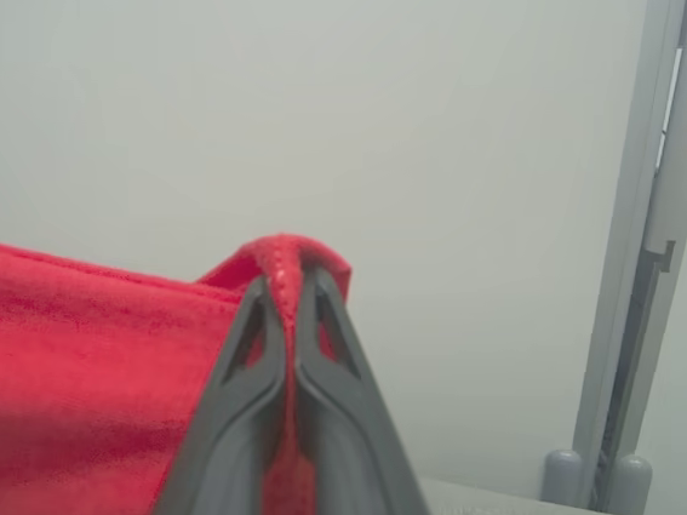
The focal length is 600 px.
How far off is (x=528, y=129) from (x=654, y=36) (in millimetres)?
134

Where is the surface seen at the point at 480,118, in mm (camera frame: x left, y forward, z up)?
(-138, 626, 144)

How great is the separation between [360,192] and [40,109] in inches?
16.94

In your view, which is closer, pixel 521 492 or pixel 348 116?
pixel 348 116

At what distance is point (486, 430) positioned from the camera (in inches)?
28.98

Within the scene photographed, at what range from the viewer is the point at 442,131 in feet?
2.09

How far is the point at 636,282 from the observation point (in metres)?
0.65

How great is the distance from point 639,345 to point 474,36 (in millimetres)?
370

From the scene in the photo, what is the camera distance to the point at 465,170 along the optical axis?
646 millimetres

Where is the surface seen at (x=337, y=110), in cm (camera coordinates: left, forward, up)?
(0.9, 65.3, 16.1)

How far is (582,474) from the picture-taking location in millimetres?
721

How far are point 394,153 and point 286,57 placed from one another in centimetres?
15.8

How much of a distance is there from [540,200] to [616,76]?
13.6cm

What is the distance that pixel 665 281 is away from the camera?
2.118 ft

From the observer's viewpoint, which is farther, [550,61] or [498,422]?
[498,422]

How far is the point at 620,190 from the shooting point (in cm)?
62.2

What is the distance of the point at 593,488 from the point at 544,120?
17.13 inches

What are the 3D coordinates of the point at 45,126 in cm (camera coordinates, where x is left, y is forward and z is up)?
(39.0, 73.9, 17.1)

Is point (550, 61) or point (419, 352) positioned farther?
point (419, 352)

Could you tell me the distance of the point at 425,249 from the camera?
2.239 ft

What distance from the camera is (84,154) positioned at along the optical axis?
2.425 ft
